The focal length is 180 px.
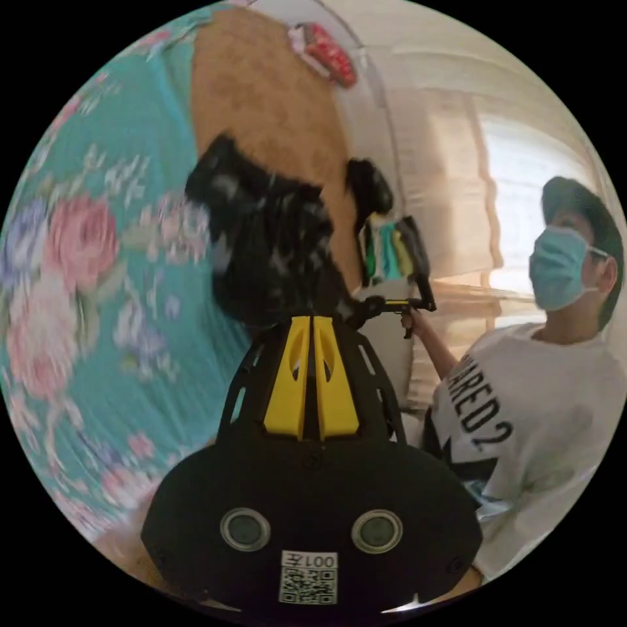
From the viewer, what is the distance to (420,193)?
92.3 cm

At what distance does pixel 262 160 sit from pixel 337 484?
0.592 m

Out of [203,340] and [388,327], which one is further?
[388,327]

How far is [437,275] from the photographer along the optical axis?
112.4 cm

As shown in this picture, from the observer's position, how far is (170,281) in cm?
23.3

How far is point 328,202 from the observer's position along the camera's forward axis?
0.678m

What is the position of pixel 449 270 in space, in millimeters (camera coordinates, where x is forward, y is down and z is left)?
(1070, -351, -938)

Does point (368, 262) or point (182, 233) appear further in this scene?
point (368, 262)

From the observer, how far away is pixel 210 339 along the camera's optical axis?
296 millimetres

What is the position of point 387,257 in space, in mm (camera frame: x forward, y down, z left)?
(962, -352, -406)

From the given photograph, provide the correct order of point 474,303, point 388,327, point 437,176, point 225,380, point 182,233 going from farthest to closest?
point 388,327
point 474,303
point 437,176
point 225,380
point 182,233

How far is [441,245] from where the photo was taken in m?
1.021

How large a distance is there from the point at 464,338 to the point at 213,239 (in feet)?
5.615

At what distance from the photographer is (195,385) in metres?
0.263

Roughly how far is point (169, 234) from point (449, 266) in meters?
1.459

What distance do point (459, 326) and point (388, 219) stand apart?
99.0 centimetres

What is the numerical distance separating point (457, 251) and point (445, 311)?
46.0 centimetres

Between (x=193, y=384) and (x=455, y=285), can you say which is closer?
(x=193, y=384)

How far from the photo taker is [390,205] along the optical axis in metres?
0.985

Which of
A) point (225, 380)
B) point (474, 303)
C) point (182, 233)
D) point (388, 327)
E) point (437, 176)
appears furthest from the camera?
point (388, 327)

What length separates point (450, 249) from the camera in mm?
1002

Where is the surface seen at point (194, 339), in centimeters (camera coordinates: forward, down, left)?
(26.9, 3.2, 20.4)

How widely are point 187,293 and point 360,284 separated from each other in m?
0.932
